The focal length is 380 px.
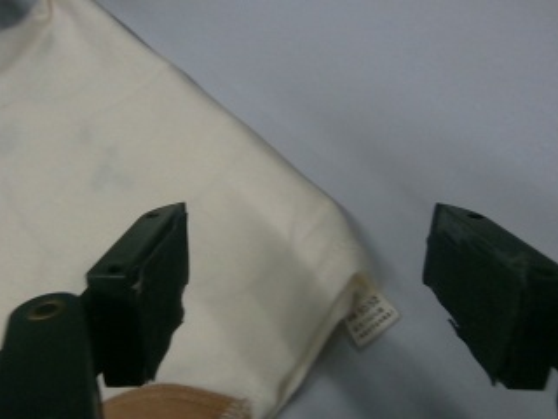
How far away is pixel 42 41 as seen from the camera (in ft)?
0.786

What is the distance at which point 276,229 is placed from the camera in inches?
6.13

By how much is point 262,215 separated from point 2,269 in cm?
12.0

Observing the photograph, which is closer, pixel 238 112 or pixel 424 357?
pixel 424 357

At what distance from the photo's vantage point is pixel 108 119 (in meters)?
0.198

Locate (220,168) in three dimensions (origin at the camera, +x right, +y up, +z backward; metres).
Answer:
(-0.027, 0.019, -0.173)

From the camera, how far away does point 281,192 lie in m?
0.163

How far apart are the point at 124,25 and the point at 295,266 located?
192 mm

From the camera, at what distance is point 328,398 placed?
0.126m

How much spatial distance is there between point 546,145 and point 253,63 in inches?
5.51

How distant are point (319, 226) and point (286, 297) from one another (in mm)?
32

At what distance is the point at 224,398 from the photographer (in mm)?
128

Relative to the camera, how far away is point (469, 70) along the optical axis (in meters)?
0.178

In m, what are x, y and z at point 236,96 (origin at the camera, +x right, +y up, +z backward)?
(-0.022, 0.057, -0.192)

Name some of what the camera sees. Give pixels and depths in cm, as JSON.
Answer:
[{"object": "cloth", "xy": [117, 147], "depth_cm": 18.8}]

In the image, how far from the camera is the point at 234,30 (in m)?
0.214
